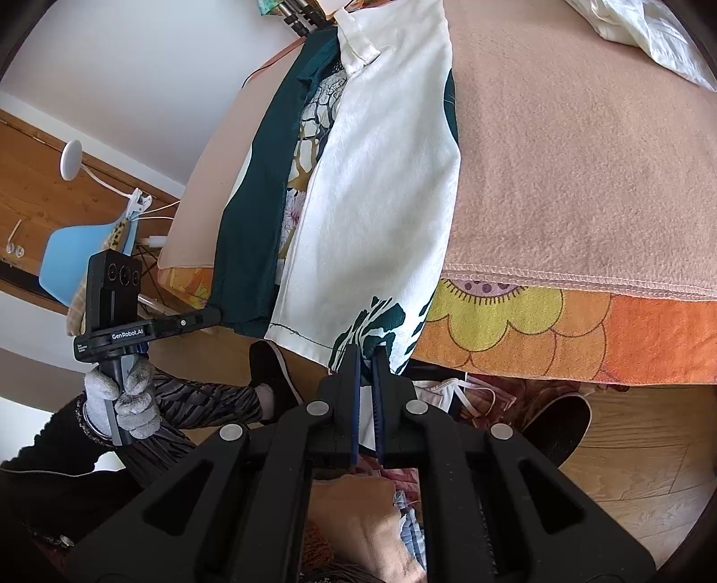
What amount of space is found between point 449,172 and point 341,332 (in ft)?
0.35

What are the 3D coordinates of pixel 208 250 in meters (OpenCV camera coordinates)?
(-0.182, -0.039, 0.295)

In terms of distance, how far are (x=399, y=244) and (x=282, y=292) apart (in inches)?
3.38

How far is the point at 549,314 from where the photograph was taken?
4.40 inches

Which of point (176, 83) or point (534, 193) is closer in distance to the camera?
point (534, 193)

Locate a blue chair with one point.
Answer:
(75,255)

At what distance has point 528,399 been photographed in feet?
1.18

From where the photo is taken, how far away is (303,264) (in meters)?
0.18

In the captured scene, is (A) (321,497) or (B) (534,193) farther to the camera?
(A) (321,497)

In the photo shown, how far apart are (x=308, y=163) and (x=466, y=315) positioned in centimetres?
17.7

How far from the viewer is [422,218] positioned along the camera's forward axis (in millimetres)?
142

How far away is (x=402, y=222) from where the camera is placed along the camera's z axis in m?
0.15

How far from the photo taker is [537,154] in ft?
0.38

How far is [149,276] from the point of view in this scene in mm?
798

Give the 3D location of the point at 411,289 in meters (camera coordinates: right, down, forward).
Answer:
(0.024, 0.003, 0.126)

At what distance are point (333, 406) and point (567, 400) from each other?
42.8cm

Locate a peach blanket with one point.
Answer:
(582, 157)

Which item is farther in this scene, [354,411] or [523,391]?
[523,391]

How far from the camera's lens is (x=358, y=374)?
95 mm
